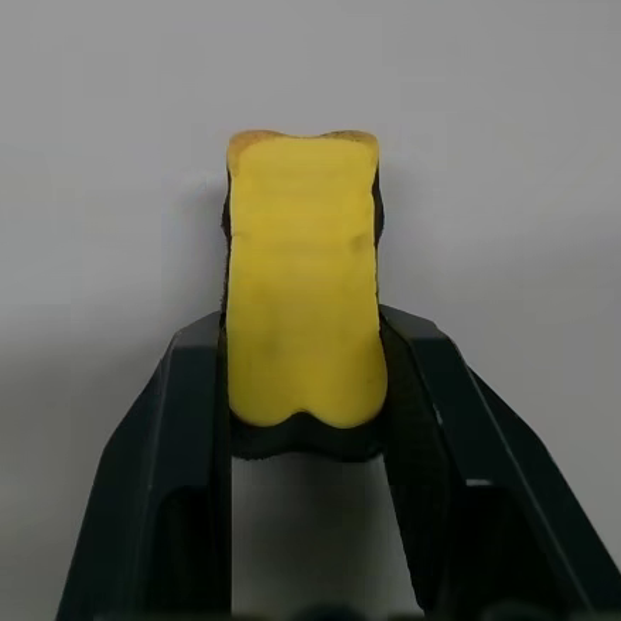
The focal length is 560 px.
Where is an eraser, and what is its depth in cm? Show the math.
Location: (304, 290)
Endpoints: (228, 280), (376, 280)
Size in the image = 376 - 228 = 148 px
Real size: about 2.5 cm
Depth = focal length * real size / size in the image = 560 * 2.5 / 148 = 9.5 cm
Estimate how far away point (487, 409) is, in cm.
6.8
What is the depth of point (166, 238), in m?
0.13
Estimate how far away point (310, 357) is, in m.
0.09
